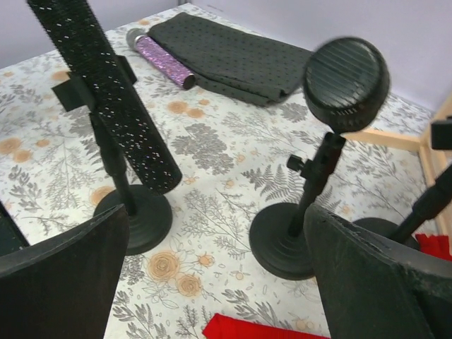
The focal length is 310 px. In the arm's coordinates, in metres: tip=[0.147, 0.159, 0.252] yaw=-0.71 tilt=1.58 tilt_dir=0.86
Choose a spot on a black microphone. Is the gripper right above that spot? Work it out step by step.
Black microphone: pixel (66, 17)
Going straight down, the gripper lands at: (214, 334)
Offset right in the image ~ -0.108 m
Offset up in the image ~ 0.142 m
Image right, in the arm's axes = (cos(yaw), sin(yaw)) = (cos(-0.71), sin(-0.71)) = (0.758, -0.652)
Image up, in the arm's axes = (-sin(yaw), cos(yaw)) = (0.652, 0.758)
Move = offset right * image right + offset up * image up = -0.108 * (0.758, -0.652) + 0.142 * (0.652, 0.758) = (0.011, 0.178) m
Goal = tip + move = (0.147, 0.159) + (0.011, 0.178) = (0.158, 0.337) m
Length of the move = sqrt(0.011**2 + 0.178**2) = 0.178 m
Lined up (within 0.02 m)? 0.178 >= 0.02, so no
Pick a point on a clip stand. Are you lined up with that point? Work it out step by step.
Clip stand: pixel (277, 241)
Going straight down, the gripper lands at: (214, 334)
Offset right in the image ~ 0.082 m
Offset up in the image ~ 0.107 m
Image right, in the arm's axes = (cos(yaw), sin(yaw)) = (cos(-0.71), sin(-0.71)) = (0.758, -0.652)
Image up, in the arm's axes = (-sin(yaw), cos(yaw)) = (0.652, 0.758)
Move = offset right * image right + offset up * image up = 0.082 * (0.758, -0.652) + 0.107 * (0.652, 0.758) = (0.132, 0.028) m
Goal = tip + move = (0.147, 0.159) + (0.132, 0.028) = (0.279, 0.187) m
Length of the move = sqrt(0.132**2 + 0.028**2) = 0.135 m
Lined up (within 0.02 m)? 0.135 >= 0.02, so no
